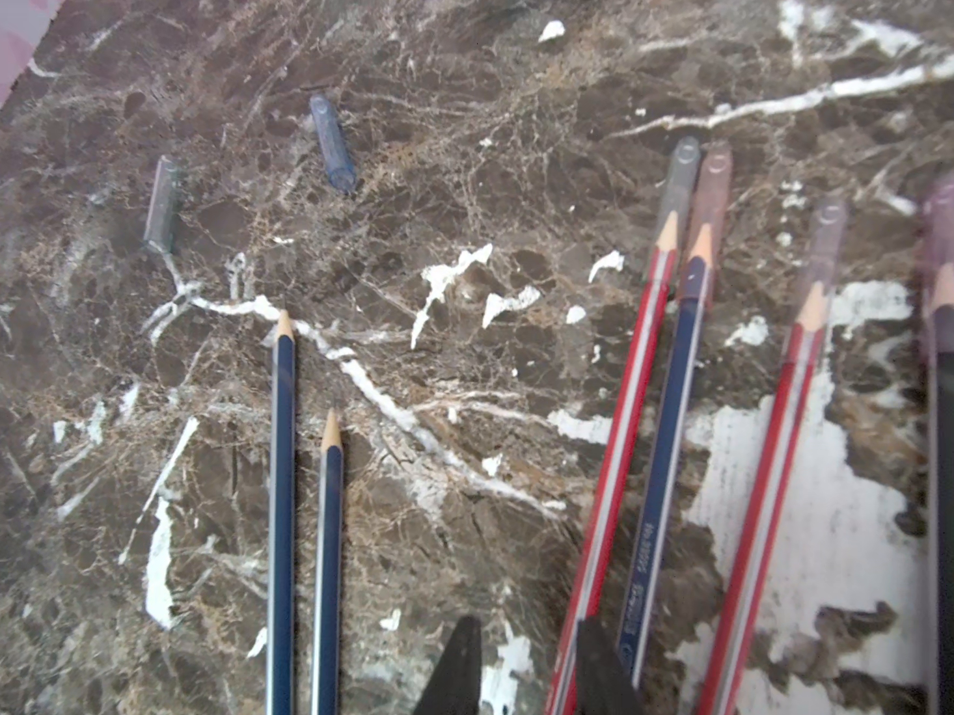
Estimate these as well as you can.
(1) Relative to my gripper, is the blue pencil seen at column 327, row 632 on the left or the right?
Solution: left
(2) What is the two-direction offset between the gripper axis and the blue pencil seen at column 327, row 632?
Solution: 59 millimeters to the left, 30 millimeters down
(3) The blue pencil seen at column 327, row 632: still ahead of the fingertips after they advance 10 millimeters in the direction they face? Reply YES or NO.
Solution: YES
